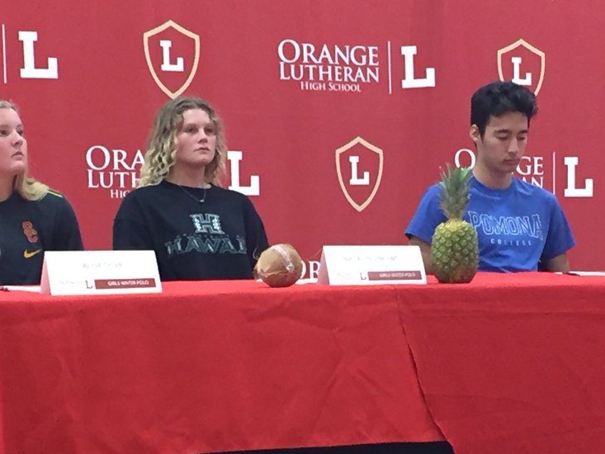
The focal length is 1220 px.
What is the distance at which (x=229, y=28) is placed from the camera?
437cm

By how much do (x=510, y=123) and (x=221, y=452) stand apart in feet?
4.37

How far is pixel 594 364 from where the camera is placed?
8.34 feet

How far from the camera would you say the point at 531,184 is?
3.36 meters

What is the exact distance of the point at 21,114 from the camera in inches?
161

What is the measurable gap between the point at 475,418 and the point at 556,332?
0.84 ft

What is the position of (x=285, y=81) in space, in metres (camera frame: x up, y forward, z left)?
(0.53, 4.42, 0.06)

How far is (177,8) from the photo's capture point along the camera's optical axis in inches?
170

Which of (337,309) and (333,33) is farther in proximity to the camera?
(333,33)

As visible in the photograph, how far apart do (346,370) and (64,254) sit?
1.88ft

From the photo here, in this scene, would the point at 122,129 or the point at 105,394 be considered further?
the point at 122,129

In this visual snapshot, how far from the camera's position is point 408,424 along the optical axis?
2393 millimetres

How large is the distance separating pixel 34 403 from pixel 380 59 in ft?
8.80

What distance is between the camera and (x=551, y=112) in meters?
4.76

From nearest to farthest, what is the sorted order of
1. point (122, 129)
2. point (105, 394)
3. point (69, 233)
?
point (105, 394), point (69, 233), point (122, 129)

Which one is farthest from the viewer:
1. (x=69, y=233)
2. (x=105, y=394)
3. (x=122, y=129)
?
(x=122, y=129)

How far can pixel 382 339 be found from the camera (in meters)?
2.38

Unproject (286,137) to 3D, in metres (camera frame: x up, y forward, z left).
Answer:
(0.32, 4.42, 0.06)

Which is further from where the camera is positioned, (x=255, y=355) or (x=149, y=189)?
(x=149, y=189)

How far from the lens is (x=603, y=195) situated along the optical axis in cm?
482

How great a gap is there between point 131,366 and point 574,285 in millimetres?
946

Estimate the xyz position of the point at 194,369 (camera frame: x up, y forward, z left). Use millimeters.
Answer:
(-260, 2246, 197)

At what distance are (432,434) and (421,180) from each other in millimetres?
2194
